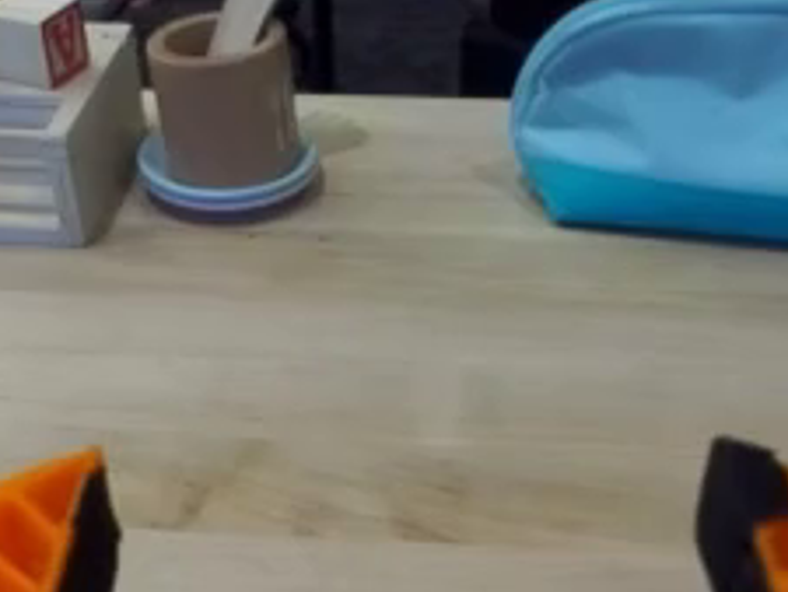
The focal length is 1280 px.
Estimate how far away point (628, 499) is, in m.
0.416
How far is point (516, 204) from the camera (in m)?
0.559
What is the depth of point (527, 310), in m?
0.497
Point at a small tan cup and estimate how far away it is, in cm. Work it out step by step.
Position in the image: (222, 96)
Endpoints: (158, 108), (293, 91)
Size in pixels = sqrt((293 - 158)^2 + (108 - 91)^2) = 136 px
Actual size ≈ 5.6 cm
Distance from the camera = focal length * actual size / size in pixels = 1280 * 5.6 / 136 = 52.7 cm
